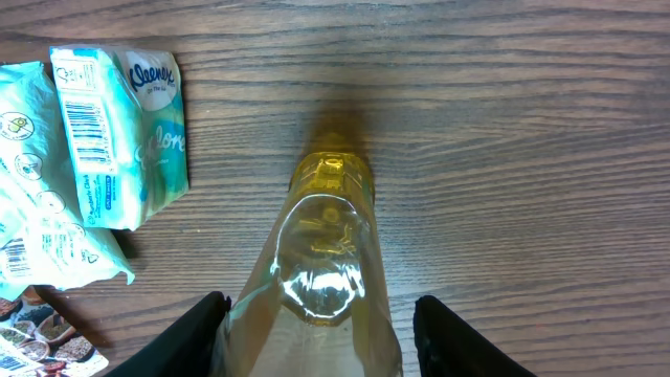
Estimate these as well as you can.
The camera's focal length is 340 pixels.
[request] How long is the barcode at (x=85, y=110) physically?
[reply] 3.0 cm
